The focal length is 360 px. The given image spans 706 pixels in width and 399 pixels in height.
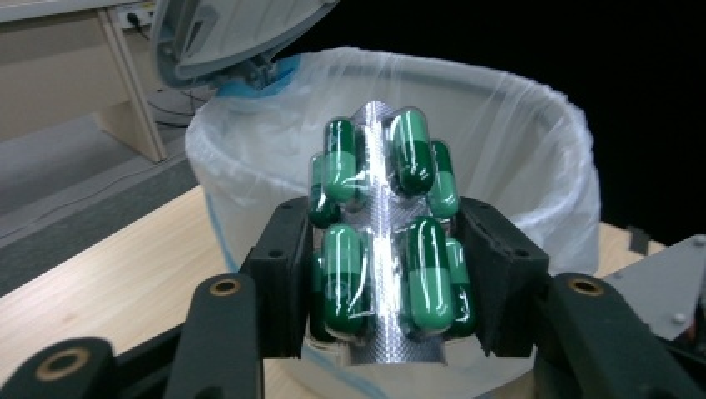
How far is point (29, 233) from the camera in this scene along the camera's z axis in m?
1.347

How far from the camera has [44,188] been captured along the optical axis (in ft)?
5.064

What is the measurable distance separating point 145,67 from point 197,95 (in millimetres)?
683

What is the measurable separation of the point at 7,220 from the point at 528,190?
1.859 meters

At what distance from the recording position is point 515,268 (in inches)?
2.81

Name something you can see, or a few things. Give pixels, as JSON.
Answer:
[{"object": "clear plastic bag", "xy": [535, 158]}]

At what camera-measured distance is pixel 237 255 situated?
20.5 cm

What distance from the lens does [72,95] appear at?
1.333 metres

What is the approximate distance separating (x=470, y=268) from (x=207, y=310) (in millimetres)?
58

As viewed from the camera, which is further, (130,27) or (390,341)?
(130,27)

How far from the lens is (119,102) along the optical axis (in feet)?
4.819

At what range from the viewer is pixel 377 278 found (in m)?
0.079

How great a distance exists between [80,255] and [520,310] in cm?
51.2

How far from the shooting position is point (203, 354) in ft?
0.173

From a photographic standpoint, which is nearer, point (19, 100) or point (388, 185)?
point (388, 185)

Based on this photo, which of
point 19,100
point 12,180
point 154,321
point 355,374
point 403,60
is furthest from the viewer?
point 12,180

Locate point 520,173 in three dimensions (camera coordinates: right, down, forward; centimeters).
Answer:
(11.7, -1.8, 25.1)

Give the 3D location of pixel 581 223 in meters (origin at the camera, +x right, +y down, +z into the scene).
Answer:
(0.110, 0.011, 0.174)
